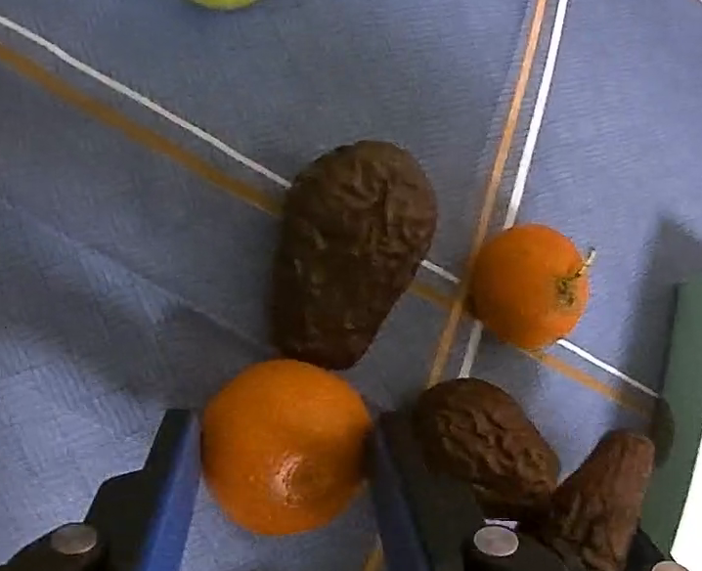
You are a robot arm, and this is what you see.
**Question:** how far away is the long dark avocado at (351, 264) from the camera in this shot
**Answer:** The long dark avocado at (351, 264) sits about 13.7 centimetres away.

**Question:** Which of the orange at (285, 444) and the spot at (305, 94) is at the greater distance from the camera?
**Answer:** The more distant is the spot at (305, 94).

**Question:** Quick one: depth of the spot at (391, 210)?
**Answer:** 13.7 centimetres or so.

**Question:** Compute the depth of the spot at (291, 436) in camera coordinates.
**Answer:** 11.8 centimetres, roughly.

